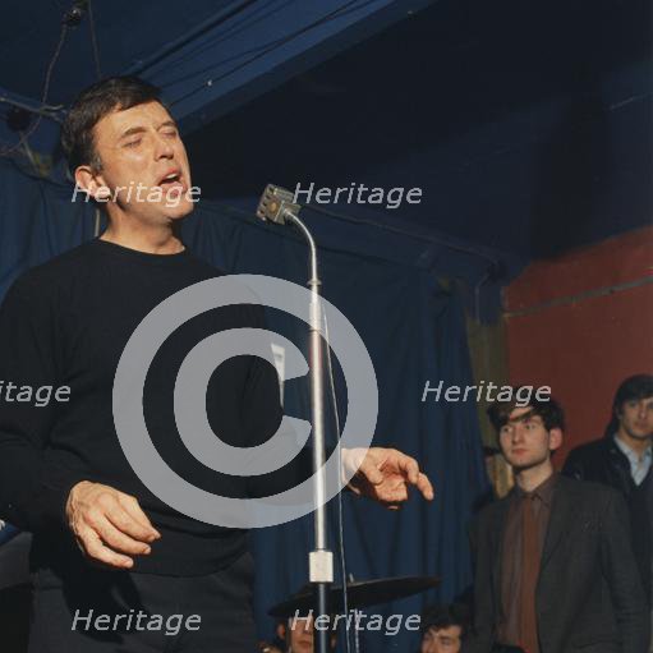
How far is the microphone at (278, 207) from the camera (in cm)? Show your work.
Edge pixels: (259, 199), (299, 211)
Real span parallel to the image plane ~ 9.4 cm
Span in the image = sqrt((299 - 259)**2 + (211 - 199)**2) = 42 px
Focal length ~ 1030 px
Depth = focal length * real span / span in the image = 1030 * 9.4 / 42 = 230.5 cm
